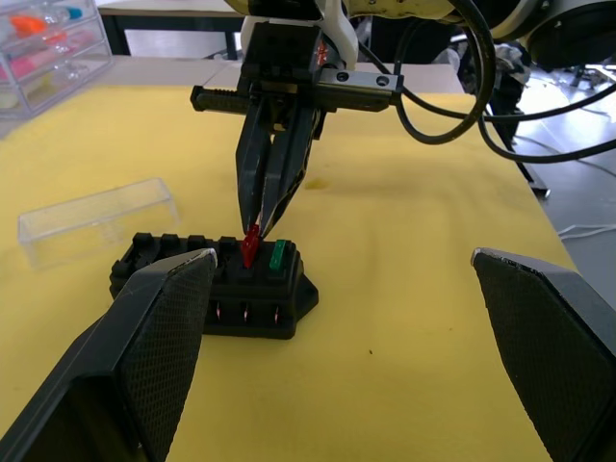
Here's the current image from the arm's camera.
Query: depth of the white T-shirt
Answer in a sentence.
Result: I'd need a view that shows the white T-shirt, and this one doesn't.
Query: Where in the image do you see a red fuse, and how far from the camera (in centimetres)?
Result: [251, 245], 17.9 centimetres
